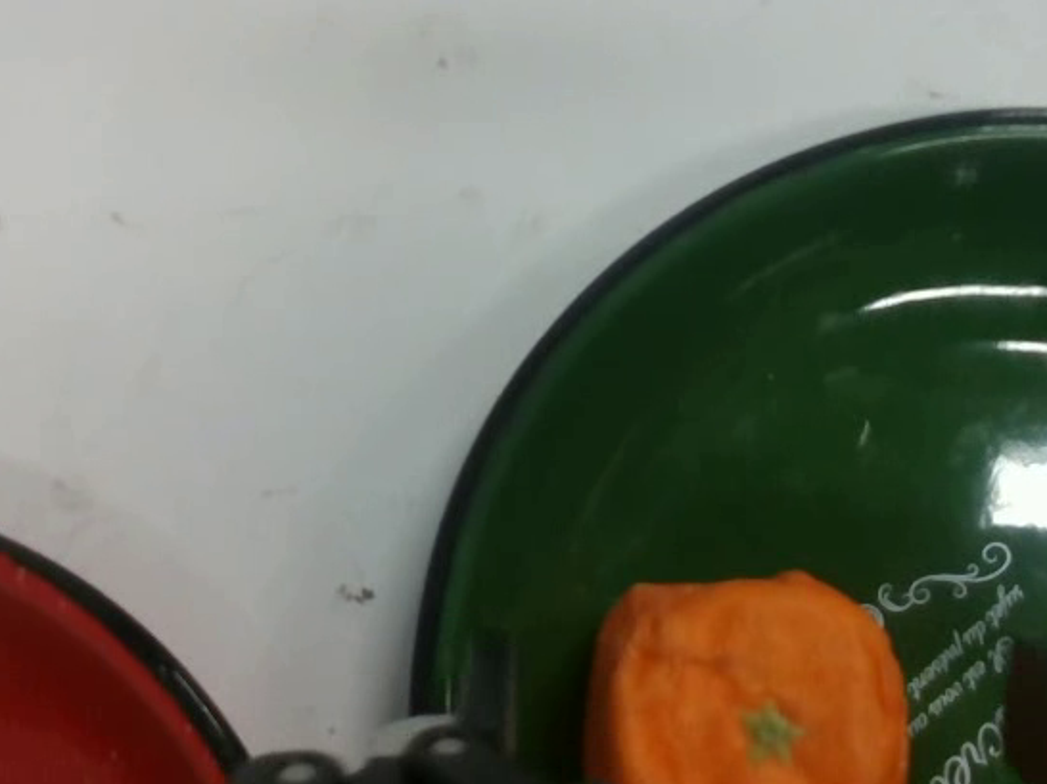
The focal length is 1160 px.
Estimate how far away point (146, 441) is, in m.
0.257
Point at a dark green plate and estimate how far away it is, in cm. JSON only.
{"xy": [883, 372], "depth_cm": 24.6}
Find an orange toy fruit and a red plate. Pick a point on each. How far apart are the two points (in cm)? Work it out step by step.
Orange toy fruit: at (746, 700), depth ≈ 19.6 cm
Red plate: at (91, 756), depth ≈ 23.2 cm
Gap across the image ≈ 12.6 cm
Depth gap = 23.2 - 19.6 = 3.6 cm
Straight-line distance = sqrt(gap across the image^2 + depth gap^2) = sqrt(12.6^2 + 3.6^2) = 13.1 cm
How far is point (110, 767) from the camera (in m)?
0.231
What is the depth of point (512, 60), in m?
0.273
